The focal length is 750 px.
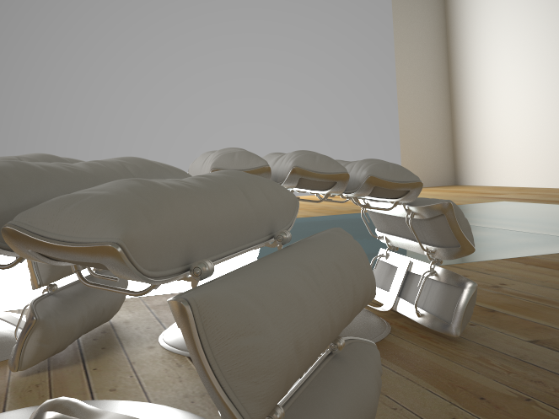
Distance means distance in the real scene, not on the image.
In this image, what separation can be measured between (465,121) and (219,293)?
7.82m

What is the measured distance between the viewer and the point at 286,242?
1020 mm

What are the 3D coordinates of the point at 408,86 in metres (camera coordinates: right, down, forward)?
(1.41, -1.35, 8.18)

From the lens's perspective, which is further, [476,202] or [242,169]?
[476,202]

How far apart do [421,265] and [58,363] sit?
845mm

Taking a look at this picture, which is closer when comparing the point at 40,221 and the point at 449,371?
the point at 40,221

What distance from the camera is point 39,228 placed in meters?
0.66

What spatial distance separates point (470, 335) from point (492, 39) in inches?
252

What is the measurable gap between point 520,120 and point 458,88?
1137 mm

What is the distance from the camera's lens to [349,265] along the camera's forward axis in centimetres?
96

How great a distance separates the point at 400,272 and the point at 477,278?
604 millimetres

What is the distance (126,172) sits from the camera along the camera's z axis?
996 mm

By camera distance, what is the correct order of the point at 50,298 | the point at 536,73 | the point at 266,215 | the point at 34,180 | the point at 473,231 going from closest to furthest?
the point at 34,180 → the point at 266,215 → the point at 50,298 → the point at 473,231 → the point at 536,73

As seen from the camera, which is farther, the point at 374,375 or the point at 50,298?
the point at 50,298

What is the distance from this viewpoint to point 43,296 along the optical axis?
160 centimetres

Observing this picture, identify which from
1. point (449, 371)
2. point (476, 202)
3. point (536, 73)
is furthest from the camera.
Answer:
point (536, 73)

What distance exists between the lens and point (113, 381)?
4.77 feet

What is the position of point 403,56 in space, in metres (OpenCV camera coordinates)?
(1.36, -1.68, 8.15)

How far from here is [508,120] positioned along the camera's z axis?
24.2 ft

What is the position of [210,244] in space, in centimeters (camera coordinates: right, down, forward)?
(-8, 4, 82)

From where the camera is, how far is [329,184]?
5.12 ft

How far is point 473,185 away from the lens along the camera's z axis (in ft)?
26.5

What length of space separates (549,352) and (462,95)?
6.94 m
